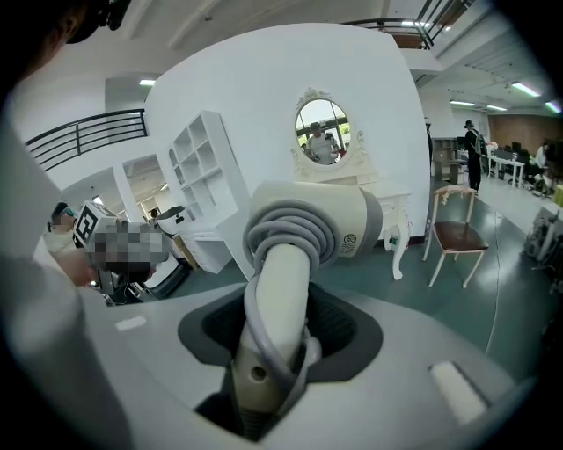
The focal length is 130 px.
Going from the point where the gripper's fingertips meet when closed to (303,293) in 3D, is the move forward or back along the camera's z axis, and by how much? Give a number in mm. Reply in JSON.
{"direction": "back", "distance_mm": 25}

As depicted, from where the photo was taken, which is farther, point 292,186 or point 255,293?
point 292,186

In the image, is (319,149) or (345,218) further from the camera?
(319,149)

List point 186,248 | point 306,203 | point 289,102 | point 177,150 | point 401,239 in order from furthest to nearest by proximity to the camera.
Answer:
1. point 186,248
2. point 177,150
3. point 289,102
4. point 401,239
5. point 306,203

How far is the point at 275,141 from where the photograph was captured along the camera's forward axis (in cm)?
117.0

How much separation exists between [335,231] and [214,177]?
1.925 metres

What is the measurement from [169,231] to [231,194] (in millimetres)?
1483

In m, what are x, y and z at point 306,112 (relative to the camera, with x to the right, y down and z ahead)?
(0.209, -0.956, 0.948)

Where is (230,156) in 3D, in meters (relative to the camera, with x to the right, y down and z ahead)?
(-0.588, -0.768, 1.370)

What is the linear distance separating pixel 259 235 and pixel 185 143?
7.140 feet

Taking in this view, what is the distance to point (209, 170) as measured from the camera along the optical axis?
1317 mm

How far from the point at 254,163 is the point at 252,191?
0.338 metres

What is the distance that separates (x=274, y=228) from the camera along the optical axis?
0.317 feet

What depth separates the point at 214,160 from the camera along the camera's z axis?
1.426m

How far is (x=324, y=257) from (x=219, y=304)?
0.080 meters

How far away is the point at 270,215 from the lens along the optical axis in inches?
4.00

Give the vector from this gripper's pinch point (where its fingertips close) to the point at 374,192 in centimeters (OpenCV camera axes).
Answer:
(61.3, -25.8, 65.7)

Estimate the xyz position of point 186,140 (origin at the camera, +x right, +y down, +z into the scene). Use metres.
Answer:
(-1.279, -1.103, 1.365)

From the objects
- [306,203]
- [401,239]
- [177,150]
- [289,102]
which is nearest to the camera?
[306,203]

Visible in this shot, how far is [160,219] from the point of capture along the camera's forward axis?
5.807 ft

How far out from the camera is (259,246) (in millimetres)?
98

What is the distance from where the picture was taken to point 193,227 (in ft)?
4.734

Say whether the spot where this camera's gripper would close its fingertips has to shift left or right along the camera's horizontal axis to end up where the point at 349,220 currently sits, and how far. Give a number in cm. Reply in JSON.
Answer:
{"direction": "right", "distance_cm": 6.0}

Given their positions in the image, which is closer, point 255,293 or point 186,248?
point 255,293

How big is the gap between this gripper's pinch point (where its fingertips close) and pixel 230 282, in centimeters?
170.3

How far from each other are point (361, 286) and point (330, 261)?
1.195 m

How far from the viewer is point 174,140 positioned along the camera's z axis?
127.7cm
